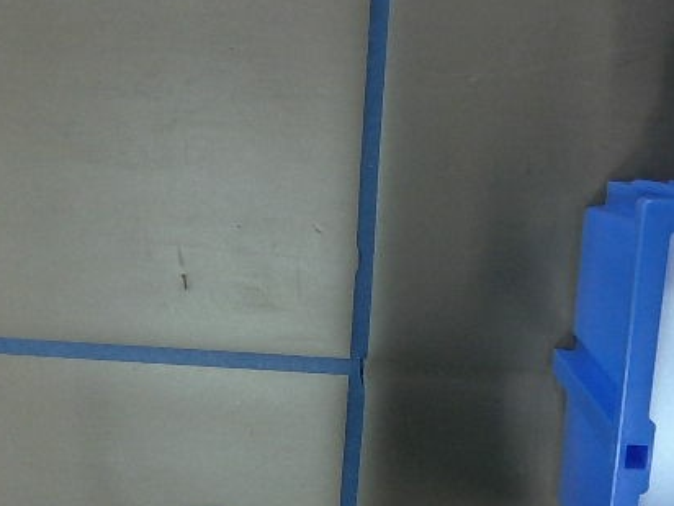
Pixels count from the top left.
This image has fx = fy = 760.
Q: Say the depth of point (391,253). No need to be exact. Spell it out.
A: Seventeen inches
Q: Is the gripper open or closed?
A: Can't tell; no gripper is clearly visible
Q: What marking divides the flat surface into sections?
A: Strips of blue tape
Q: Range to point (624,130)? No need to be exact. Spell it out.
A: Sixteen inches
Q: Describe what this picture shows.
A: A dull grey-beige surface is divided by blue tape lines, with part of a bright blue plastic object visible at the right edge.
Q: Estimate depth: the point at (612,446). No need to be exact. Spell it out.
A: Twelve inches
